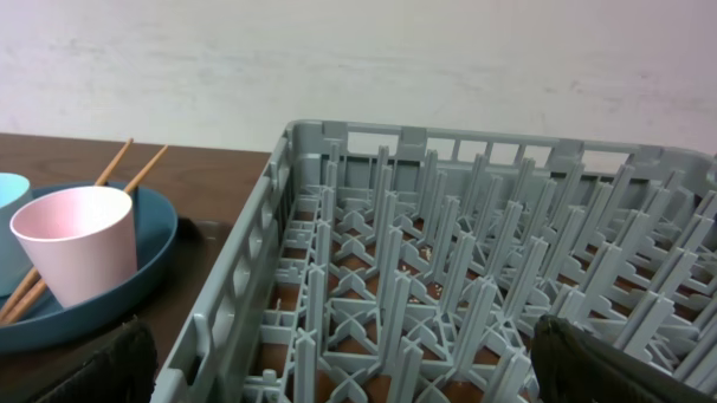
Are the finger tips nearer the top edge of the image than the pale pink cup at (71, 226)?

No.

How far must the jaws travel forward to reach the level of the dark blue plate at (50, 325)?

0.122 metres.

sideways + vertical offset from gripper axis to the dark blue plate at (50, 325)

Left: 0.187 metres, down: 0.101 metres.

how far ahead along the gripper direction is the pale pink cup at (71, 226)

0.197 metres.

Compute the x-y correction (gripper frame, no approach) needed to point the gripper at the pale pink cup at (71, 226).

Left: 0.211 metres, down: 0.066 metres.

